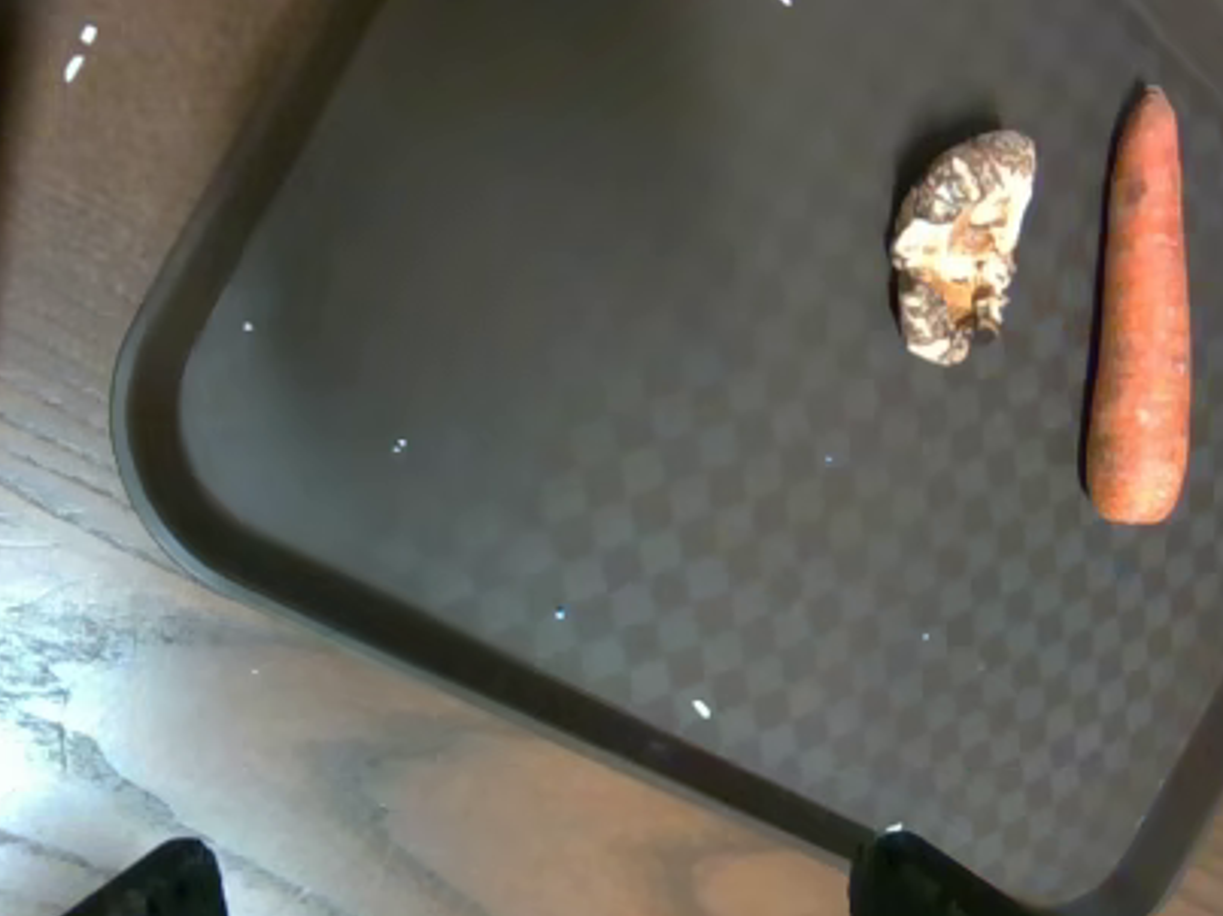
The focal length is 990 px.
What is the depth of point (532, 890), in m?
0.301
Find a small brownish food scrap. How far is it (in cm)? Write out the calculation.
Location: (954, 235)
Opposite edges: (928, 359), (979, 137)
Apparent size = √((979 - 928)² + (359 - 137)²) = 228 px
Physical size ≈ 6.2 cm
Depth = focal length · physical size / apparent size = 990 · 6.2 / 228 = 26.9 cm
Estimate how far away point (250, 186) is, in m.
0.237
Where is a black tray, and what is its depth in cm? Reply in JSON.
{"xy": [538, 426], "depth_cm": 27.0}
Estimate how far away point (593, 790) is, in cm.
30.1
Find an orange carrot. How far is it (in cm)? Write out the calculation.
Location: (1136, 417)
Opposite edges: (1135, 523), (1151, 90)
Apparent size = √((1151 - 1135)² + (523 - 90)²) = 433 px
Physical size ≈ 13.7 cm
Depth = focal length · physical size / apparent size = 990 · 13.7 / 433 = 31.3 cm
